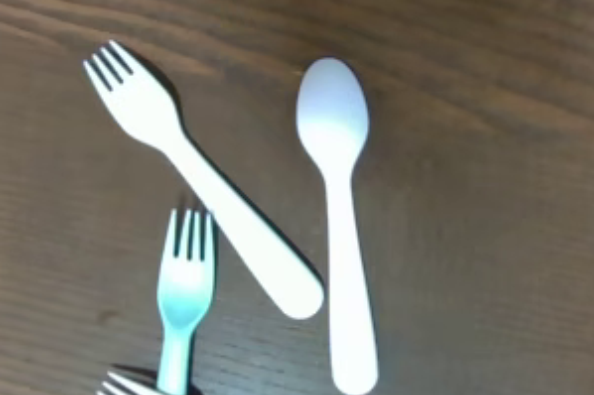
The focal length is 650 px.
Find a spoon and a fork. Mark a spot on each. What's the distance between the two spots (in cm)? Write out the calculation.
Spoon: at (332, 116), depth ≈ 30.4 cm
Fork: at (138, 100), depth ≈ 29.9 cm
Gap across the image ≈ 9.1 cm
Depth gap = 30.4 - 29.9 = 0.5 cm
Total distance = sqrt(gap across the image^2 + depth gap^2) = sqrt(9.1^2 + 0.5^2) = 9.1 cm
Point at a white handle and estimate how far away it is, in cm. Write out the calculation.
Position in the image: (283, 274)
Edge pixels: (184, 141), (312, 312)
Span in pixels = sqrt((312 - 184)^2 + (312 - 141)^2) = 214 px
Physical span ≈ 10.2 cm
Depth = focal length * physical span / span in pixels = 650 * 10.2 / 214 = 31.0 cm
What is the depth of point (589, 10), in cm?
31.4
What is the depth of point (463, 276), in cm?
31.5
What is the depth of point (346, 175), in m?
0.309
